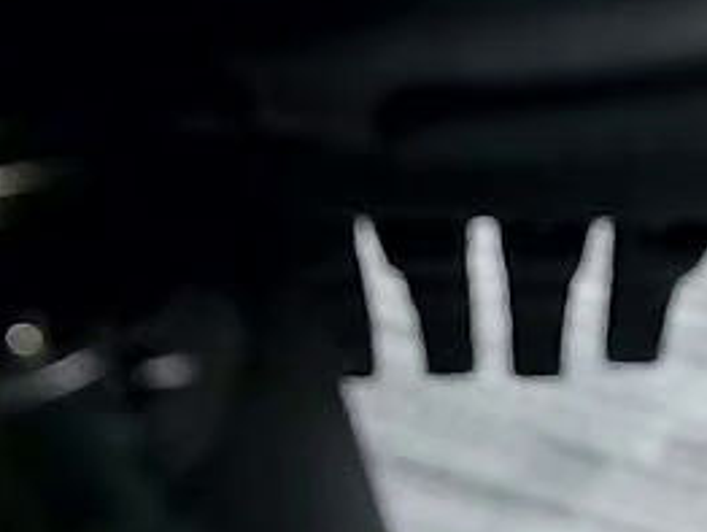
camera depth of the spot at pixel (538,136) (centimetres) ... 6.0
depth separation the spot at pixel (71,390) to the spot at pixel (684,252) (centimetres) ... 3.1
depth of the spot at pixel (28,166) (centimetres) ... 6.7
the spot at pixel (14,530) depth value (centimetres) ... 6.1
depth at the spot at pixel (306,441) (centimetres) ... 6.9
